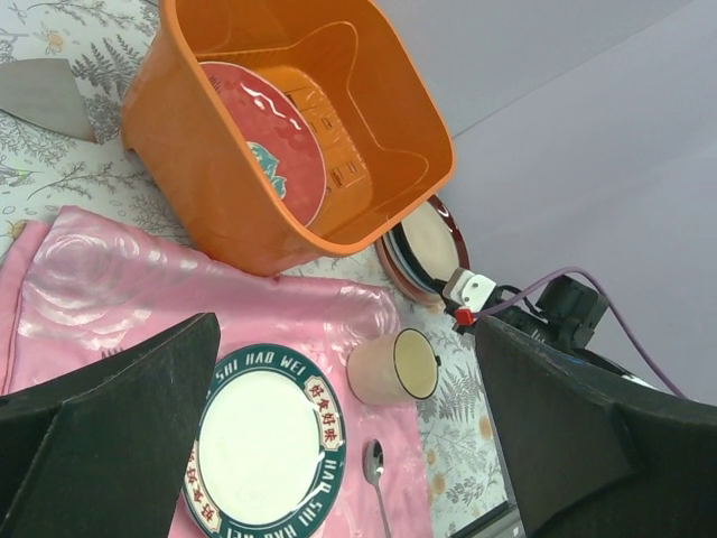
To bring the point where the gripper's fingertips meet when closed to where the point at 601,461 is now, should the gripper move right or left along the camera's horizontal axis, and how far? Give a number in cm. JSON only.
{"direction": "right", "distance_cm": 4.5}

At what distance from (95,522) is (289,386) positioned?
41.8 centimetres

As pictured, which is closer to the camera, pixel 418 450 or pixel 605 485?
pixel 605 485

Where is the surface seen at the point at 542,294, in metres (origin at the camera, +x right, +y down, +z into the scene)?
(0.239, 0.026, 0.541)

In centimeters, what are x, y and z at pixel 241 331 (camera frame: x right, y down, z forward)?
(-11.7, 6.3, 47.4)

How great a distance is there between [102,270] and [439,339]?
0.540 metres

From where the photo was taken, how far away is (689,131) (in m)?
0.662

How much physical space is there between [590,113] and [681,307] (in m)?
0.361

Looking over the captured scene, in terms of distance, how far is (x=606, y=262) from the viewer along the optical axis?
72.3 cm

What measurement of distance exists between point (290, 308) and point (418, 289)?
26.8cm

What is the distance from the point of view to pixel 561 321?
20.51 inches

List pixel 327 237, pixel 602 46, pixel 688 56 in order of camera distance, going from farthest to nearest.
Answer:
pixel 602 46 → pixel 688 56 → pixel 327 237

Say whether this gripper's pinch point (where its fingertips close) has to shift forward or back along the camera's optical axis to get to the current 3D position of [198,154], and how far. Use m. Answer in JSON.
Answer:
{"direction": "forward", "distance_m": 0.221}

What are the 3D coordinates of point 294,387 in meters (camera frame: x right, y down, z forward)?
(-0.063, 0.129, 0.496)

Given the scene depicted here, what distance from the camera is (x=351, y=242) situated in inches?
16.29

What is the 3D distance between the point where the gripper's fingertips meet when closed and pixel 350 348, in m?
0.446

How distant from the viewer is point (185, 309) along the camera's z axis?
43.0 centimetres

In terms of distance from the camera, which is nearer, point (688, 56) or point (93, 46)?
point (93, 46)

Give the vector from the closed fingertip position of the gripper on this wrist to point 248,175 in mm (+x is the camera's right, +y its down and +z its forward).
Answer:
(-79, -95, 196)

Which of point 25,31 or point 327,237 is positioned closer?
point 25,31

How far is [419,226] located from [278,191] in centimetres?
29.0

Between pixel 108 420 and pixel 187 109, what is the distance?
12.77 inches

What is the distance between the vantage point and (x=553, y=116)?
0.813 m

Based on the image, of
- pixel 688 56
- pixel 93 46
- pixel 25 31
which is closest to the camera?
pixel 25 31

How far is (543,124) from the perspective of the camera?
2.707 ft

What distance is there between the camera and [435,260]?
0.750 metres

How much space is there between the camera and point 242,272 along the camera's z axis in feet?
1.444
